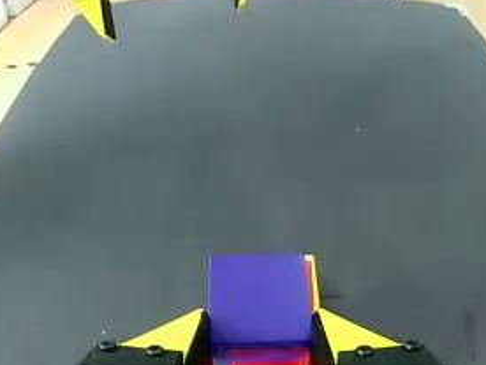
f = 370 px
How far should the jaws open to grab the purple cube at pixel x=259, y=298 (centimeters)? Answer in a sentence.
The span of the purple cube at pixel x=259, y=298 from edge to edge is 2.9cm.
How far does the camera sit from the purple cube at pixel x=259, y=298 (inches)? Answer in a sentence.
The camera is separated from the purple cube at pixel x=259, y=298 by 4.0in.
